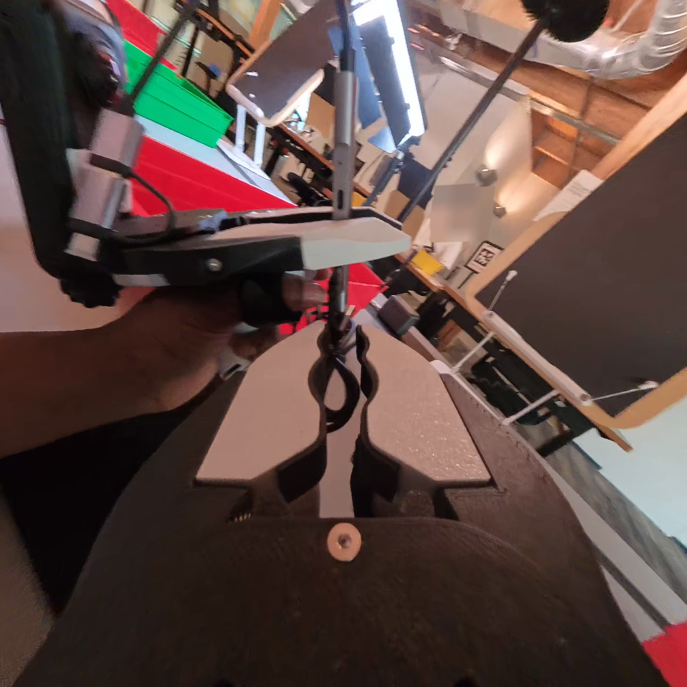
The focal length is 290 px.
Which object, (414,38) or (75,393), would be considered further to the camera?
(414,38)

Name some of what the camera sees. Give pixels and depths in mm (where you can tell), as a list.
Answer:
- black usb-c cable (336,390)
- green bin (178,104): 708 mm
- hub (344,130): 120 mm

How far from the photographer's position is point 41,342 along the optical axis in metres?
0.130

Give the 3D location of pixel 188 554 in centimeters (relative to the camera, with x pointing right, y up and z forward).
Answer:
(-2.6, -3.5, 4.8)

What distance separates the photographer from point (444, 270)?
8.650ft

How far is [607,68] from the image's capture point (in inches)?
91.52

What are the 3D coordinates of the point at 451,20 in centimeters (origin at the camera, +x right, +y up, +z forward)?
(114.5, 343.1, 305.9)

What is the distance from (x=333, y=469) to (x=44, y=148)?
26.6cm

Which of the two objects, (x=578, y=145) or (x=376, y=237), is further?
(x=578, y=145)

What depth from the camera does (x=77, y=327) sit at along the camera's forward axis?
21.5 cm

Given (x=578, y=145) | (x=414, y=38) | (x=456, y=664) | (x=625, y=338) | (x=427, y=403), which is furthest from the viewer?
(x=578, y=145)

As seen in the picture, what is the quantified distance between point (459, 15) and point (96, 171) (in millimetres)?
4470

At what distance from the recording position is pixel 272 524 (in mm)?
52

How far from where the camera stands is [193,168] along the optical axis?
0.344 meters

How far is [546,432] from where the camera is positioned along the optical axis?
12.001ft

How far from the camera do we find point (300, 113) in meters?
3.015

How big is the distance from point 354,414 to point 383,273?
6.018 ft

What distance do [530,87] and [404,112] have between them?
16.138 ft
